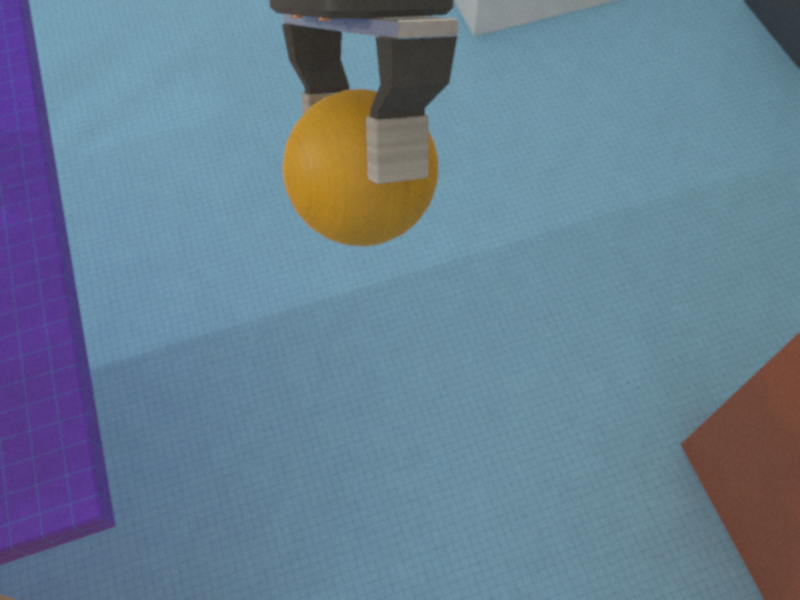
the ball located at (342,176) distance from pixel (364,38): 1.38 m
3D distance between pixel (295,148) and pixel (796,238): 1.28 m
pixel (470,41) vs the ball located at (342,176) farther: Pixel (470,41)
